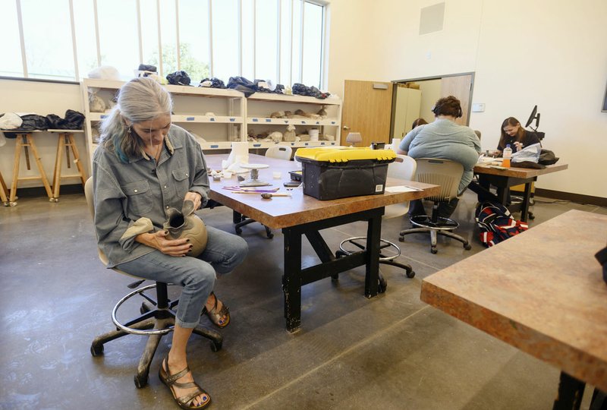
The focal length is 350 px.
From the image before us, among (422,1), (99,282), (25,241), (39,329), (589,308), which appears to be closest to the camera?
(589,308)

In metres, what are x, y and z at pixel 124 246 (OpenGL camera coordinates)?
(-0.69, -0.16, -1.34)

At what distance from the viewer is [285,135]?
6.15m

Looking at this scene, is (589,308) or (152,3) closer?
(589,308)

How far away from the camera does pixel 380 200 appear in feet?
5.76

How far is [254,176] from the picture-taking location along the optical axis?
2.04 metres

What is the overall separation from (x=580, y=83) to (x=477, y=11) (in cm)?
199

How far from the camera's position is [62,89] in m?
4.62

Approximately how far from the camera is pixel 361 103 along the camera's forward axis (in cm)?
688

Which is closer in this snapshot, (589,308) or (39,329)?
(589,308)

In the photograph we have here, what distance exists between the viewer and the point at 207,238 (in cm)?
155

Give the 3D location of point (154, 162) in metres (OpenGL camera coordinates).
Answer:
(-0.63, 0.18, -1.47)

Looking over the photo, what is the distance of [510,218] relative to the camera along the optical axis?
3070 mm

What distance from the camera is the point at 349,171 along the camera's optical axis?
1.67m

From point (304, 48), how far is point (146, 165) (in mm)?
6197

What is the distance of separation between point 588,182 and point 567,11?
239cm

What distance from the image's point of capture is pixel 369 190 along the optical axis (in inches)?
69.8

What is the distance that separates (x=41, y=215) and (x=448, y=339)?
13.6 ft

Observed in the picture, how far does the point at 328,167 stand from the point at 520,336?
1.15m

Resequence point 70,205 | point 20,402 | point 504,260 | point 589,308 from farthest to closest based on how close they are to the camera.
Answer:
point 70,205 → point 20,402 → point 504,260 → point 589,308

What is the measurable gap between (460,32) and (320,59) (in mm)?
2618

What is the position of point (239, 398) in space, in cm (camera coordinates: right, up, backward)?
(-25, -76, -136)
